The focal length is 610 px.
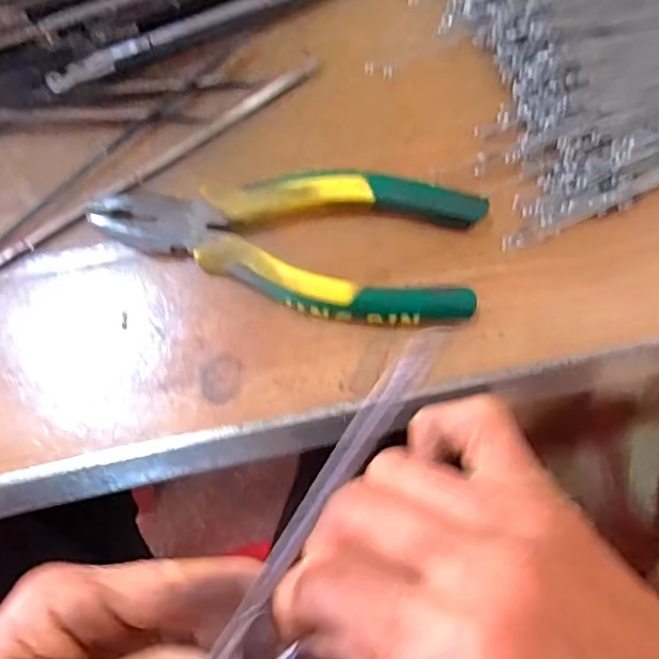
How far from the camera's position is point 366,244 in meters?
0.265

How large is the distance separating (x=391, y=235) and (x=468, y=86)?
0.072 meters

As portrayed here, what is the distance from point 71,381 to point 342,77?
0.176 m

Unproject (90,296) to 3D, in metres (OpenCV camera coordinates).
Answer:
(-0.104, -0.013, 0.257)

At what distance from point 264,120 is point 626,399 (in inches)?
15.05

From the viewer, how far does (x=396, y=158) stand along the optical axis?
28.0 centimetres

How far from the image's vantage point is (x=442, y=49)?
11.04 inches

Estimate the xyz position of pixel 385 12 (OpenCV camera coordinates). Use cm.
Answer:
(2.1, -13.1, 28.2)

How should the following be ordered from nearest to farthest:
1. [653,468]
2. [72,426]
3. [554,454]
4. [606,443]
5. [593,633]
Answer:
[593,633], [72,426], [653,468], [606,443], [554,454]

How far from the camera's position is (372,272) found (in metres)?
0.269

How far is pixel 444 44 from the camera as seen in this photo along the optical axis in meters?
0.281

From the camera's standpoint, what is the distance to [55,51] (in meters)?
0.259

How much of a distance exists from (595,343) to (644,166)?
7.4cm

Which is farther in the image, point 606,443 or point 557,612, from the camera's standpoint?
point 606,443

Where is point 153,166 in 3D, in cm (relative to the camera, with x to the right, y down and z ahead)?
(-7.6, -6.7, 26.5)

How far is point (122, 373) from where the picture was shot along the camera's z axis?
25.6 centimetres

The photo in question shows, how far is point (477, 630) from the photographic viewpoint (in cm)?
13.5

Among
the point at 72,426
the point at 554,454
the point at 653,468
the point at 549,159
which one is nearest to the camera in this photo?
the point at 72,426

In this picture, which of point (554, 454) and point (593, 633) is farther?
point (554, 454)

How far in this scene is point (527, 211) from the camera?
274 mm

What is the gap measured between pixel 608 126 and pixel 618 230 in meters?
0.042

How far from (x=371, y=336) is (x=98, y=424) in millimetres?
124

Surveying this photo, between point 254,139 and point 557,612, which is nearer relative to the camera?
point 557,612
